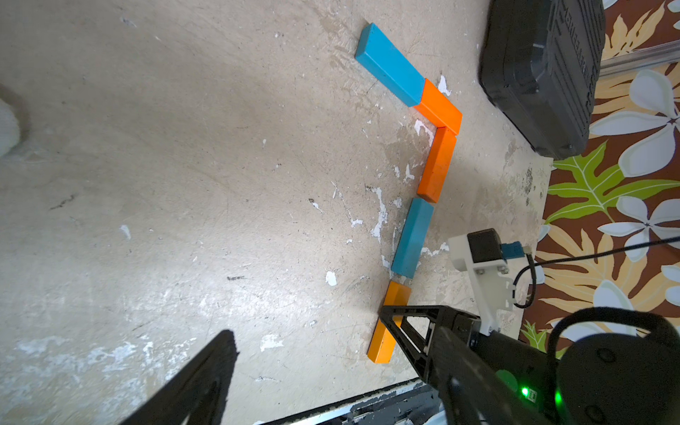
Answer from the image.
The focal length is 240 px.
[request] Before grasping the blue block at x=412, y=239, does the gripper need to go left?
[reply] no
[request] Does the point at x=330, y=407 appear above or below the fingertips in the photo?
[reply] below
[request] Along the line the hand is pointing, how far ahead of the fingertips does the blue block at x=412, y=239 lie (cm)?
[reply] 17.9 cm
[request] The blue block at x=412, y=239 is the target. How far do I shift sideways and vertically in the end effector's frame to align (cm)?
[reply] right by 9.0 cm, down by 7.3 cm
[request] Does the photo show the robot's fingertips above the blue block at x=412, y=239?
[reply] no
